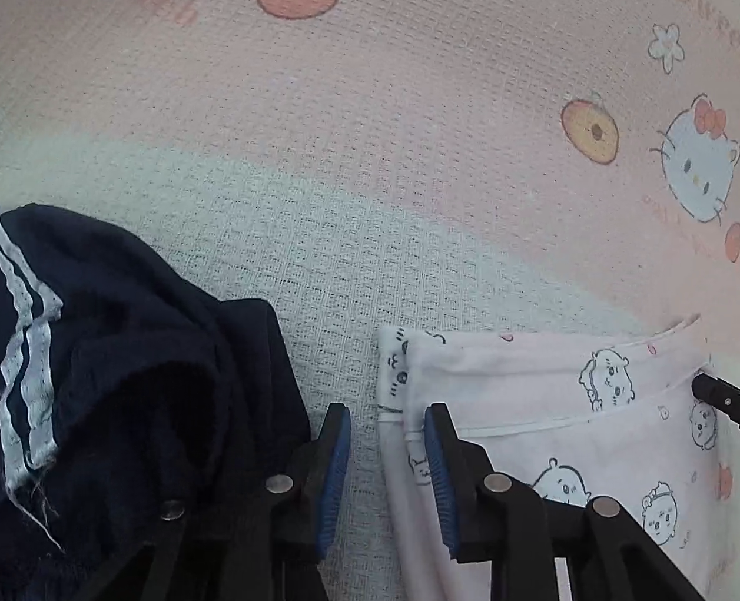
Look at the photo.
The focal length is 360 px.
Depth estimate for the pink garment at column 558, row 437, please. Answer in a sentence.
From where the picture was taken, the pink garment at column 558, row 437 is about 5.4 in away.
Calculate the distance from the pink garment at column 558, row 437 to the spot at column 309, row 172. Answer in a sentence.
Going straight from the pink garment at column 558, row 437 to the spot at column 309, row 172 covers 6.4 in.
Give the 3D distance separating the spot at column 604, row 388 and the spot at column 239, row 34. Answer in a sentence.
The Euclidean distance from the spot at column 604, row 388 to the spot at column 239, row 34 measures 12.2 in.
